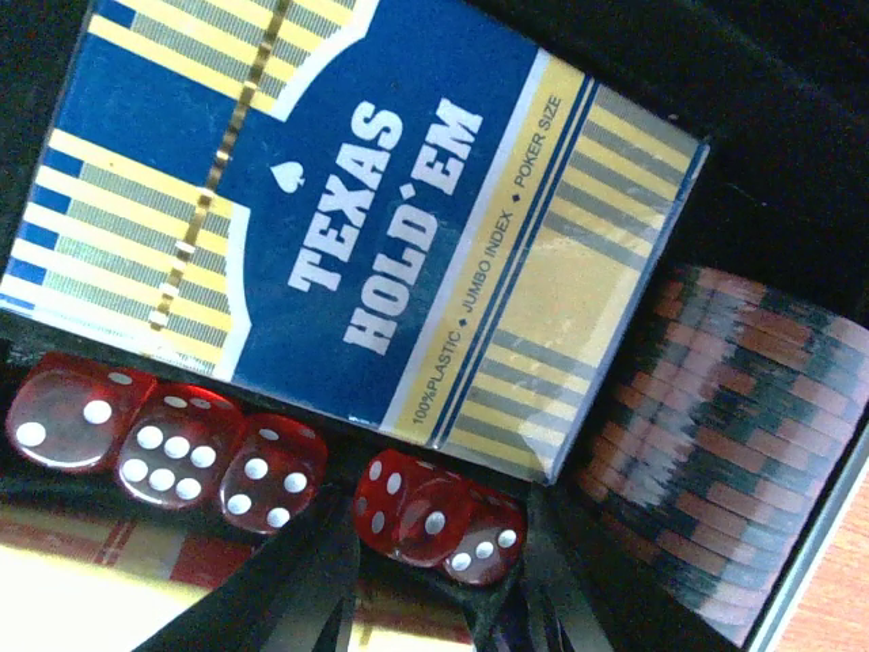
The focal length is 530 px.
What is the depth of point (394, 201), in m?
0.078
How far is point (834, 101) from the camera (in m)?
0.077
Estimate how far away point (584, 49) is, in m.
0.080
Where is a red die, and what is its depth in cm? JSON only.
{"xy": [74, 408], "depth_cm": 7.9}
